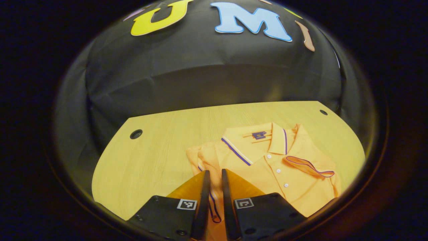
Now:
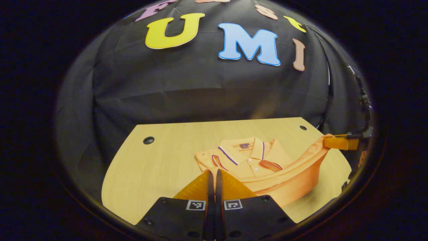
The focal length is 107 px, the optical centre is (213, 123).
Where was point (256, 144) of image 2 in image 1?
[275, 132]
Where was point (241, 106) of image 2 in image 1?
[249, 86]
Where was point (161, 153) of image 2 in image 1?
[146, 149]
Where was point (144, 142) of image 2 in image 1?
[132, 136]
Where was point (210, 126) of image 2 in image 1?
[211, 111]
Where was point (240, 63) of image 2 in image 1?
[244, 37]
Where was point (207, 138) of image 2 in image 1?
[207, 127]
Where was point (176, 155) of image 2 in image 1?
[163, 151]
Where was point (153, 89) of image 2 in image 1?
[142, 75]
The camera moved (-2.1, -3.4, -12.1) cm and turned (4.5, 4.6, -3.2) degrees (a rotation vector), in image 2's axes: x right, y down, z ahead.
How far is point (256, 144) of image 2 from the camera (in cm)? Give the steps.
Same point in image 1: (275, 132)
Lens distortion: too large to triangulate
Depth ≈ 38.8 cm
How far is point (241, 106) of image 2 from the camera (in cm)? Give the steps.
Same point in image 1: (249, 86)
Lens distortion: too large to triangulate
Depth ≈ 57.1 cm
